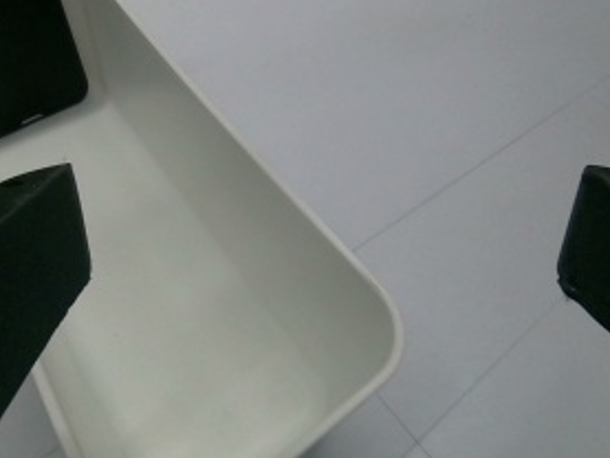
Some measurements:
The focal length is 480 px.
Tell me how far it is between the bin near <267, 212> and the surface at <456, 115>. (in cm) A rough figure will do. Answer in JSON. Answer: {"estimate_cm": 22}
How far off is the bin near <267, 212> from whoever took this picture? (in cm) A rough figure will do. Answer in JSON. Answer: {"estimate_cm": 19}
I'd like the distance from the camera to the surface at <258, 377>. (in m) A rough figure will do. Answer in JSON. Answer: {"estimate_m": 0.22}
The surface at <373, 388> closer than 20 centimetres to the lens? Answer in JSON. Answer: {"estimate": true}
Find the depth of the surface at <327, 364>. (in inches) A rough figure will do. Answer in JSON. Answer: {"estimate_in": 8}
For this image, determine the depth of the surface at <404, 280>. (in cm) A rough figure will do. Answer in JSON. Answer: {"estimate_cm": 27}
